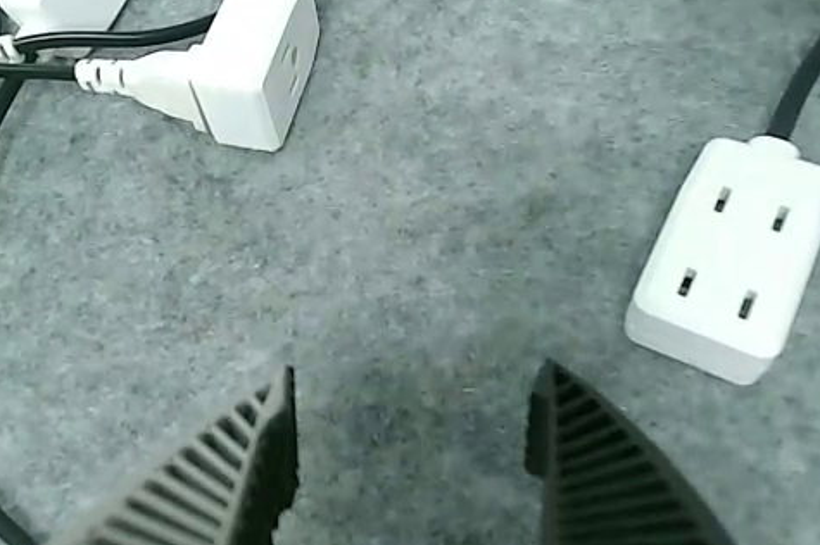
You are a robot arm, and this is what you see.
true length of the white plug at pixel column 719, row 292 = 5.7 centimeters
